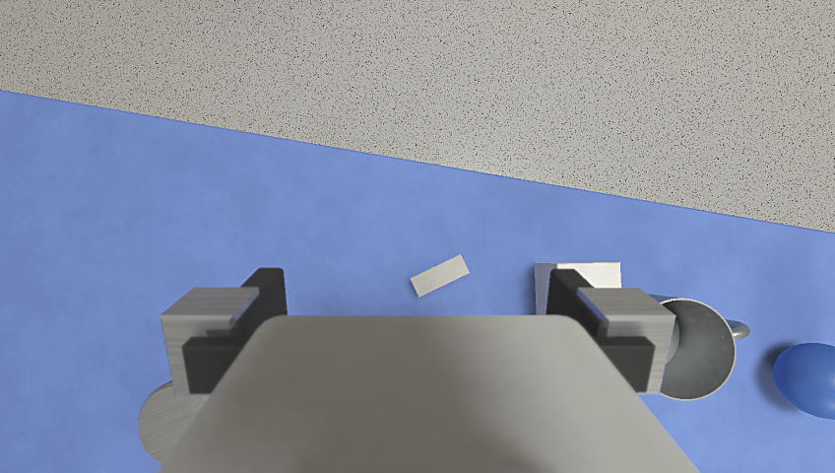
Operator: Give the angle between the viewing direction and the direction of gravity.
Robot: 5 deg
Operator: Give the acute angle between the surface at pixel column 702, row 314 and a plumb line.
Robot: 1 deg
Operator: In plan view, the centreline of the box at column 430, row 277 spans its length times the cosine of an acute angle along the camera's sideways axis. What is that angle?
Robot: 26 deg
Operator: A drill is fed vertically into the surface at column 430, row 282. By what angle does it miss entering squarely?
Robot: 0 deg
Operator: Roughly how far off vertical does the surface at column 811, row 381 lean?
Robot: 39 deg
